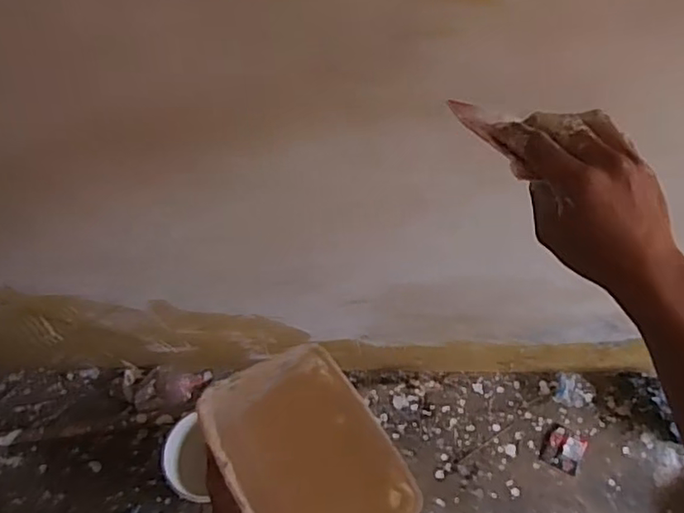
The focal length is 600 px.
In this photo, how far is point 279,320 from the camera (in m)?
1.085

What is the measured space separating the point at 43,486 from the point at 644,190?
1.357 metres

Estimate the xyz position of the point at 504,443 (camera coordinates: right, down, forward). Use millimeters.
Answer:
(370, 428, 1342)

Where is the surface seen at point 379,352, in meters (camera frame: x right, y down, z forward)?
(0.079, 0.200, 1.252)

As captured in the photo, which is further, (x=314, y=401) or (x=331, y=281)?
(x=331, y=281)

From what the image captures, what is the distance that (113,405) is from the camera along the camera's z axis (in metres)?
1.373

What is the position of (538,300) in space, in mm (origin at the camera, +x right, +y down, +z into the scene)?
(337, 76, 1006)

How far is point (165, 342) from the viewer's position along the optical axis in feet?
3.955

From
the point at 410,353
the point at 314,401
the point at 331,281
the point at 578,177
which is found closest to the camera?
the point at 578,177

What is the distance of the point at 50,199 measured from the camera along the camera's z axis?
0.724 m

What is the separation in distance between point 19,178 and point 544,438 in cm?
115.8

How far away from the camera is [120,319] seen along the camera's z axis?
1.103 meters

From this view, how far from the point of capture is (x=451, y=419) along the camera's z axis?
4.491 ft

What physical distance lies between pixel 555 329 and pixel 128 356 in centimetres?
92.6

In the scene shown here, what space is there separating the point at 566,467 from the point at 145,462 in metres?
0.932

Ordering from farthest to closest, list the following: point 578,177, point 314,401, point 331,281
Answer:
point 331,281
point 314,401
point 578,177

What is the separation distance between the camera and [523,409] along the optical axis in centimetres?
136.7

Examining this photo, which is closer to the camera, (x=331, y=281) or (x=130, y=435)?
(x=331, y=281)

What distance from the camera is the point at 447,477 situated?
132.6 centimetres

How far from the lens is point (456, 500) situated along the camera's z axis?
130.3 centimetres

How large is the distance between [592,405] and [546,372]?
12.3cm

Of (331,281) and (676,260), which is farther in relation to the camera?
(331,281)

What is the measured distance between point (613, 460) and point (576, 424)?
107 mm
